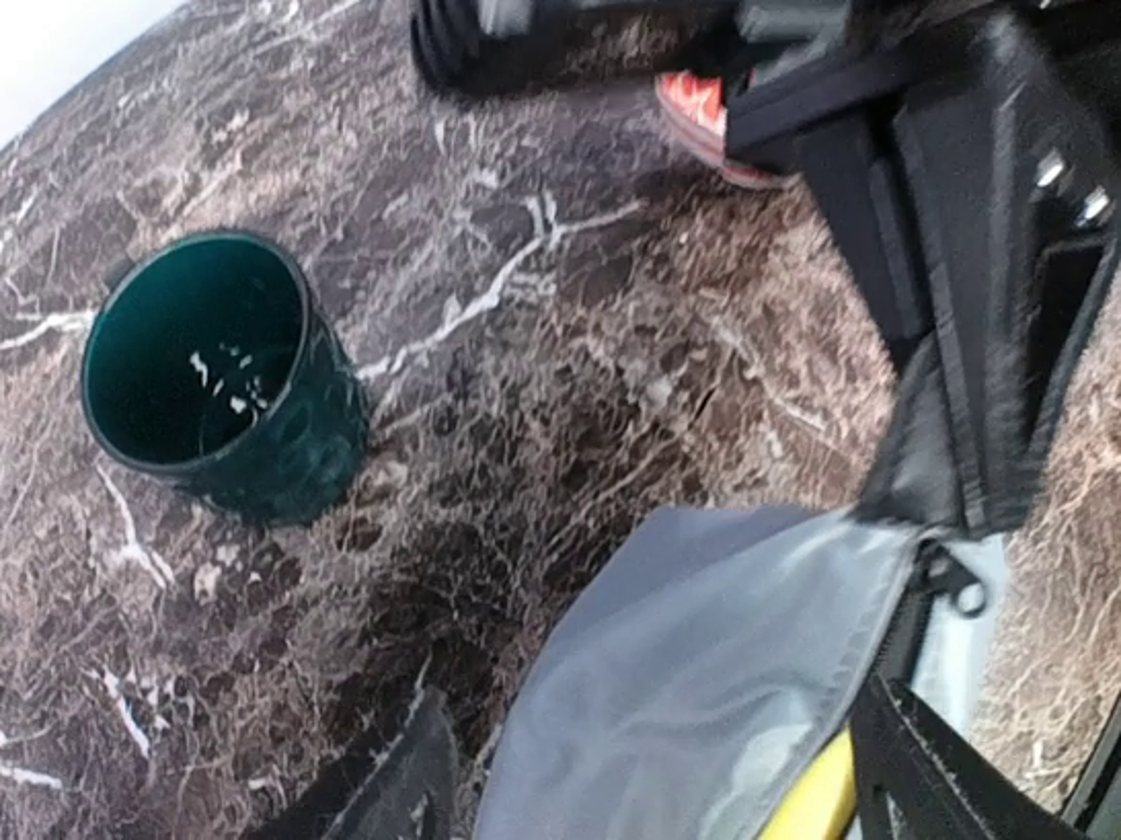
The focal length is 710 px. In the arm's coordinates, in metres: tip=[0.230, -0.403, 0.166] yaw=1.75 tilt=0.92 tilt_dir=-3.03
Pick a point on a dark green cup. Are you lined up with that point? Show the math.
Dark green cup: at (206, 370)
Going straight down, the gripper lands at: (617, 712)
Offset right in the picture ~ -0.167 m
Offset up in the picture ~ 0.117 m
Picture right, in the arm's axes = (cos(yaw), sin(yaw)) = (cos(1.75), sin(1.75)) = (-0.178, 0.984)
Picture up, in the arm's axes = (-sin(yaw), cos(yaw)) = (-0.984, -0.178)
Move = offset right * picture right + offset up * picture up = -0.167 * (-0.178, 0.984) + 0.117 * (-0.984, -0.178) = (-0.085, -0.185) m
Goal = tip + move = (0.230, -0.403) + (-0.085, -0.185) = (0.145, -0.588) m
Length of the move = sqrt((-0.085)**2 + (-0.185)**2) = 0.204 m
Lined up (within 0.02 m)? 0.204 >= 0.02, so no
